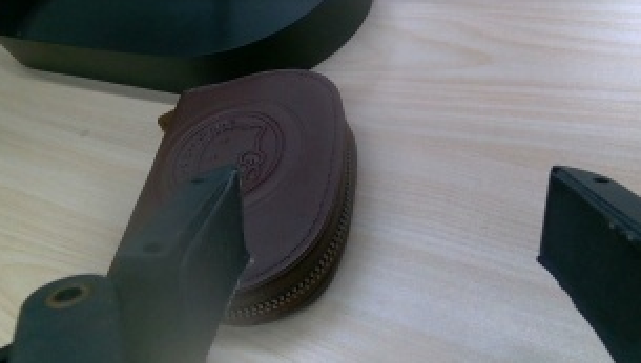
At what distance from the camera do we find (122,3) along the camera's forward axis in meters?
0.342

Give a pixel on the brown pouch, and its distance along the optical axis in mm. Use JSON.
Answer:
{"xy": [259, 175], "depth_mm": 172}

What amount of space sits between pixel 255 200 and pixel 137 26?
21.2 cm

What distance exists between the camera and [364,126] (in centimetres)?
20.7

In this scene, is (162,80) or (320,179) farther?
(162,80)

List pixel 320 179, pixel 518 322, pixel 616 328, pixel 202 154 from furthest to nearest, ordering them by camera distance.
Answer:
pixel 202 154 > pixel 320 179 > pixel 518 322 > pixel 616 328

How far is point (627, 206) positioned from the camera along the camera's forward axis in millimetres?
76

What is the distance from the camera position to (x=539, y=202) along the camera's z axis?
0.163 meters

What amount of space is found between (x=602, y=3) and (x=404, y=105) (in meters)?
0.112

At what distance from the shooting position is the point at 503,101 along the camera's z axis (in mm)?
193

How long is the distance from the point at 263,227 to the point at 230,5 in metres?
0.193

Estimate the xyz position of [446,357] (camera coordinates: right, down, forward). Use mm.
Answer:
(40, 56, 143)

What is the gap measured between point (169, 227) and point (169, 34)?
9.92 inches

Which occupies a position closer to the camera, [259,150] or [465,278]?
[465,278]

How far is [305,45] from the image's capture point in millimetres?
229

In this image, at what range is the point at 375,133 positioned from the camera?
0.668 feet

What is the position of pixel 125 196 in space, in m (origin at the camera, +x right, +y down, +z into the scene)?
(-0.093, 0.007, 0.225)

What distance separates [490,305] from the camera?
148mm
